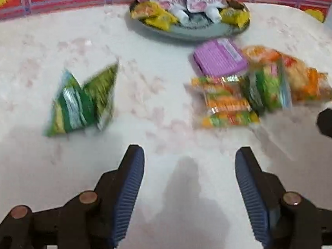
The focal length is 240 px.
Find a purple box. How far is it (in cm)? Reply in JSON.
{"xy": [218, 57], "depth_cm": 25.1}
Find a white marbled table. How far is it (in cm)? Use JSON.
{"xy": [40, 175], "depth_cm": 14.4}
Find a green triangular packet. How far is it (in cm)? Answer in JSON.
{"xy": [84, 103], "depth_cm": 16.5}
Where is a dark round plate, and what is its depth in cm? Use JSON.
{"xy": [158, 30], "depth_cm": 27.6}
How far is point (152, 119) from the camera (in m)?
0.20
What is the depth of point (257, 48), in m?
0.27
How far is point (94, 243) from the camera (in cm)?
6.0
